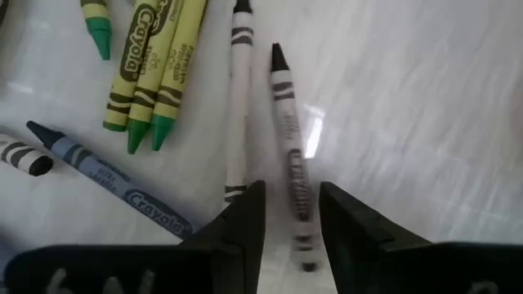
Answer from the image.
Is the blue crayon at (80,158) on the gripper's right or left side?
left
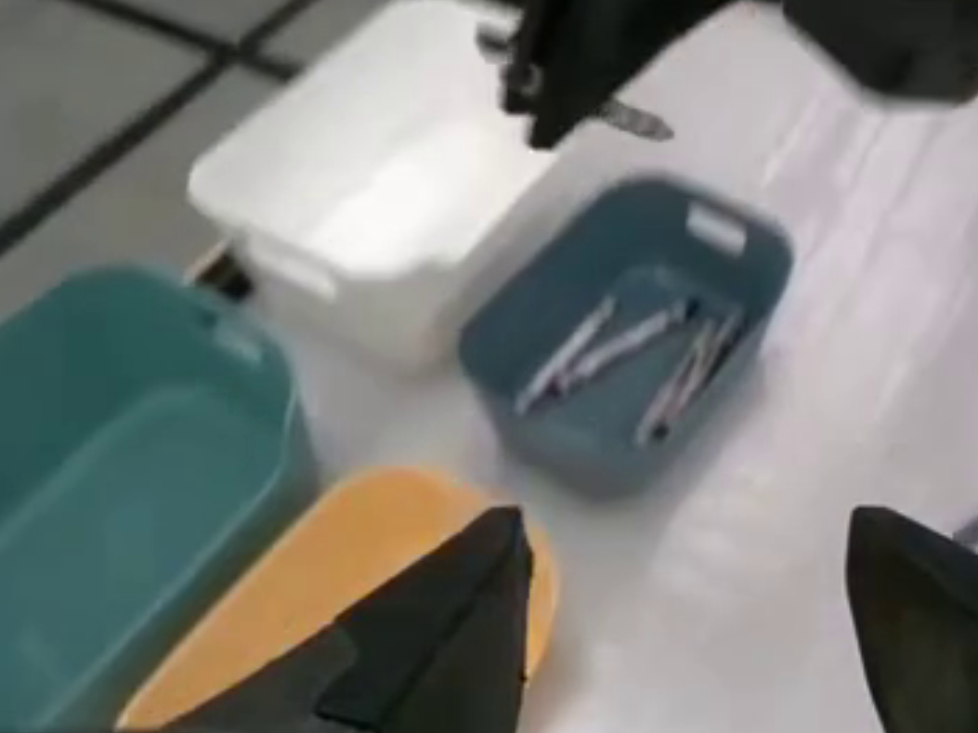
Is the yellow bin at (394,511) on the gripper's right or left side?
left
